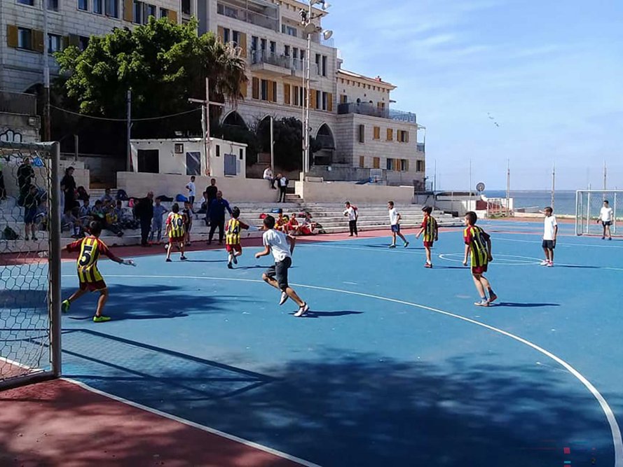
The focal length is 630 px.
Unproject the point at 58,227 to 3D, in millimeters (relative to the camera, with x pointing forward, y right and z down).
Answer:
(7155, -2917, -65)

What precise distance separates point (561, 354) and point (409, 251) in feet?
48.3

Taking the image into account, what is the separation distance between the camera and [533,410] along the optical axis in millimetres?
6138

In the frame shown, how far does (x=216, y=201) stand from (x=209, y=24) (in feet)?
101

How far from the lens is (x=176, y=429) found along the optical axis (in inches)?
217

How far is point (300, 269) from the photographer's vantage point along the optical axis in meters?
17.3

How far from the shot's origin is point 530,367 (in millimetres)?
7628

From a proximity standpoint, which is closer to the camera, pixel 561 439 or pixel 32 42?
pixel 561 439

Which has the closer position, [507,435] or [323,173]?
[507,435]

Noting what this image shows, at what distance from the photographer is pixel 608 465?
4.90 metres

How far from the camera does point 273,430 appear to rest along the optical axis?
555 centimetres

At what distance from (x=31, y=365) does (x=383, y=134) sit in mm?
59396

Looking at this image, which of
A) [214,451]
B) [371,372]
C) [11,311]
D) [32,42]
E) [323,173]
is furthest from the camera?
[323,173]

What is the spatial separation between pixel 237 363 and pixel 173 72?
33.0m

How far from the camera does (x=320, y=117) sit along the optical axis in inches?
2367

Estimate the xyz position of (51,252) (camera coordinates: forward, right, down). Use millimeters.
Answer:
(7134, -2990, 217)

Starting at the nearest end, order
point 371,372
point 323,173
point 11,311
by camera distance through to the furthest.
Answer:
point 371,372
point 11,311
point 323,173

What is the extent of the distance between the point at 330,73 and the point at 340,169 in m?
10.6

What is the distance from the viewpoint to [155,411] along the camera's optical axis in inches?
234

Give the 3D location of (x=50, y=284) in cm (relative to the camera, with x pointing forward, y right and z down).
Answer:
(712, -299, 59)

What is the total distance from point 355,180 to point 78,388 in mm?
51643

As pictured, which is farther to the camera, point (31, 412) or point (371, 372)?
point (371, 372)

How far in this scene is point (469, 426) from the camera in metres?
5.68
